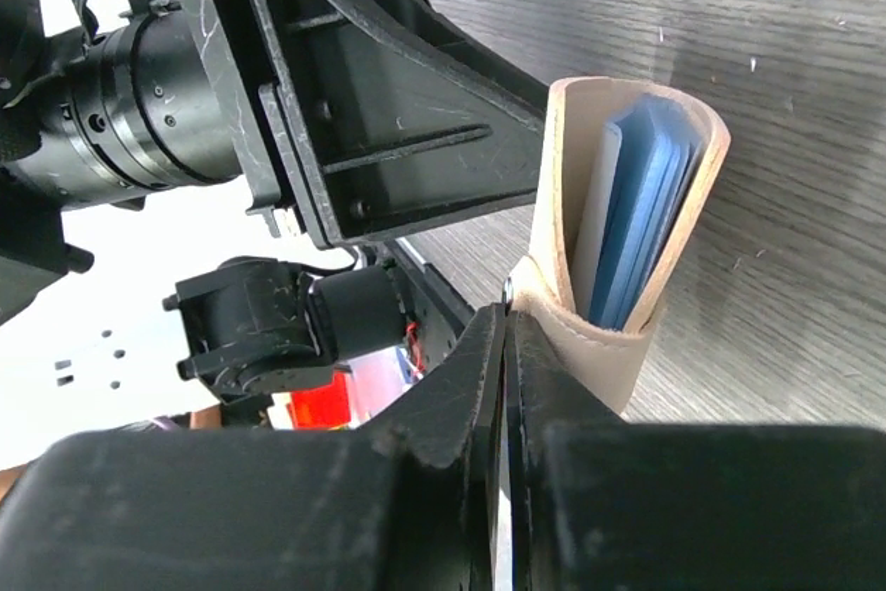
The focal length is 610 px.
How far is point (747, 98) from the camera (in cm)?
15.7
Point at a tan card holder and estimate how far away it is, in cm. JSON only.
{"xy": [601, 351], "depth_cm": 13.3}
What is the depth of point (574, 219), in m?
0.143
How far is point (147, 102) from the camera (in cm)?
18.5
